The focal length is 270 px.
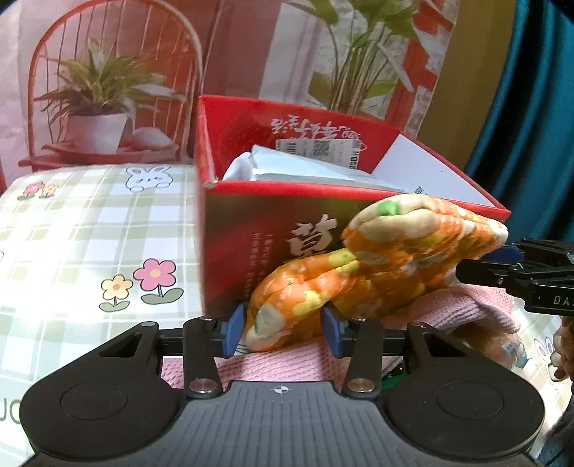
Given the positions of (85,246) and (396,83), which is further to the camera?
(396,83)

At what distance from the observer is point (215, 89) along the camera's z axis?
0.423m

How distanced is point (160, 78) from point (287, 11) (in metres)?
0.263

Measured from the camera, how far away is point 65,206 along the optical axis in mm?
247

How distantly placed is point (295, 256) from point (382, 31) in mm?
528

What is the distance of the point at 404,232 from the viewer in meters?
0.098

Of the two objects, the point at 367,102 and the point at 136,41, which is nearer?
the point at 136,41

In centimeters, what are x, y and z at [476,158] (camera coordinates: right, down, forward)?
(59.0, -24.1, 61.4)

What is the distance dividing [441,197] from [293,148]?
0.204 meters

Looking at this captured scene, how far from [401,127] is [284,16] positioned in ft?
1.191

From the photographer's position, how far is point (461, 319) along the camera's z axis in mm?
144

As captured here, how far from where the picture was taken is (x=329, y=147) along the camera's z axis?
0.350 m

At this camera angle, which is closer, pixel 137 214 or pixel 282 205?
pixel 282 205

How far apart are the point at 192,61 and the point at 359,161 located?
1.134ft

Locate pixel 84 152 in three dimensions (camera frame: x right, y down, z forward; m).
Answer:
(-0.423, -0.182, 0.418)

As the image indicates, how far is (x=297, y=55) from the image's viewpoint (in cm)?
40.8

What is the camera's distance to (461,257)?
0.485 ft

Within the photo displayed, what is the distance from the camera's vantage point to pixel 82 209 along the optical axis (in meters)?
0.252

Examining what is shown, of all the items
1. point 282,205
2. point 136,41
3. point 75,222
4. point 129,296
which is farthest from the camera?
point 136,41

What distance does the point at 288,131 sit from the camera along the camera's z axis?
0.319 meters

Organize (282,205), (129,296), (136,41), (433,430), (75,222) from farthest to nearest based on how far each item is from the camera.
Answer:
(136,41)
(75,222)
(129,296)
(282,205)
(433,430)

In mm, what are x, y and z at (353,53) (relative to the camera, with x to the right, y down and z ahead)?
(140, -365, 414)

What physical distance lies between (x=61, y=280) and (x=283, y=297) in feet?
0.685
